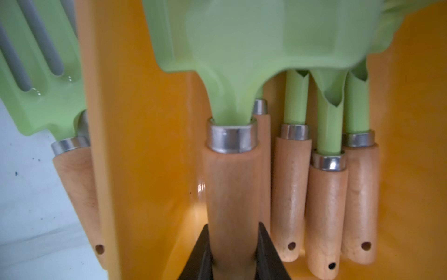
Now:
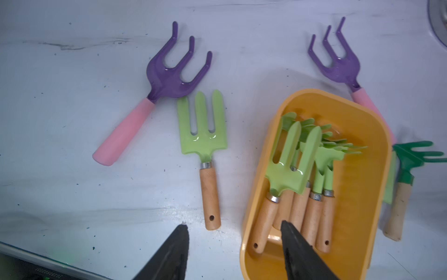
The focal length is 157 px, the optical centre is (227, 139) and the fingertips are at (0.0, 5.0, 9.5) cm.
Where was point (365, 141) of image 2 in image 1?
out of view
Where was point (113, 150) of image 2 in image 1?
out of view
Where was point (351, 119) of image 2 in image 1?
out of view
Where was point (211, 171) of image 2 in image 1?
[71, 158]
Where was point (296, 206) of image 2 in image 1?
[285, 187]
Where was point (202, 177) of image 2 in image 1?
[59, 173]
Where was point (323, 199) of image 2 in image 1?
[347, 160]
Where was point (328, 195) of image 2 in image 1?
[361, 145]
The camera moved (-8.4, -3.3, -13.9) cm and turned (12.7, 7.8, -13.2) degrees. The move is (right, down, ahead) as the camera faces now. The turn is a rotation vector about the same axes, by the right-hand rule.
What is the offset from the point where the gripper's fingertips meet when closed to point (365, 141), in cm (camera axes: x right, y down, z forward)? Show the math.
Same point in image 1: out of view, so can't triangulate
Depth ≈ 22.0 cm
Right of the camera = (x - centre x) · depth / focal length = (365 - 227) · 22.0 / 157 = 19.3 cm
Down from the camera = (y - centre y) · depth / focal length = (141 - 139) · 22.0 / 157 = 0.3 cm
Offset = (right, down, depth) - fingertips = (19.3, 0.3, 22.0) - (0.0, 5.0, 9.5) = (19.3, -4.7, 12.5) cm
Between the fingers? no
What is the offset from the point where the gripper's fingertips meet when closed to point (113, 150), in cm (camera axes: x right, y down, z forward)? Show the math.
Same point in image 1: out of view, so can't triangulate
Depth ≈ 21.5 cm
Right of the camera ≈ -15.9 cm
Down from the camera ≈ 1.4 cm
Offset = (right, down, depth) - fingertips = (-15.9, 1.4, 21.5) - (0.0, 5.0, 9.5) = (-15.9, -3.6, 12.0) cm
Between the fingers? no
